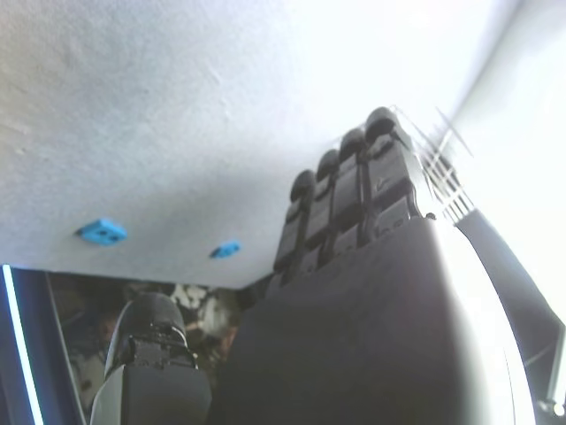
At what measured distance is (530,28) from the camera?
1.145 ft

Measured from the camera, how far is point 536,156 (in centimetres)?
44.6

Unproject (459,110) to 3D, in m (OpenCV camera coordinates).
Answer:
(0.278, -0.206, 0.516)

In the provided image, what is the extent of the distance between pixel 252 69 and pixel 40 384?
1.838ft

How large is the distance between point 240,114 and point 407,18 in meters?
0.176

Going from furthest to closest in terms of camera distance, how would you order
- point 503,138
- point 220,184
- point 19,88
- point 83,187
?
point 503,138, point 220,184, point 83,187, point 19,88

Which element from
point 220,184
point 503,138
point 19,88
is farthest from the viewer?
point 503,138

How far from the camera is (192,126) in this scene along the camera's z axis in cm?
24.7

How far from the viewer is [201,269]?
23.43 inches

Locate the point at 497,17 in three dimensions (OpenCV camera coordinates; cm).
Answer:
(22.9, -24.5, 33.4)

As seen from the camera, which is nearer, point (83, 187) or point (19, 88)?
point (19, 88)

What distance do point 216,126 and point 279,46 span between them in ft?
0.283

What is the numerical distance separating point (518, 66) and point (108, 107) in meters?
0.486

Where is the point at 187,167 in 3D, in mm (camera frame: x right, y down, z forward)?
(-116, -58, 292)

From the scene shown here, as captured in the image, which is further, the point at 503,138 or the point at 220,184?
the point at 503,138

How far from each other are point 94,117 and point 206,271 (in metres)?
0.463

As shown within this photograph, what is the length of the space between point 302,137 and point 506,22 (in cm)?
29.2

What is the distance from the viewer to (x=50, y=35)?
14.3 cm

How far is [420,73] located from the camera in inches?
14.00

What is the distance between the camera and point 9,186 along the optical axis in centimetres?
20.7

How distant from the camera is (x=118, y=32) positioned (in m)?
0.158

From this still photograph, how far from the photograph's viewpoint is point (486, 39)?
1.199 ft

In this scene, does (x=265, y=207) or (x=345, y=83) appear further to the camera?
(x=265, y=207)
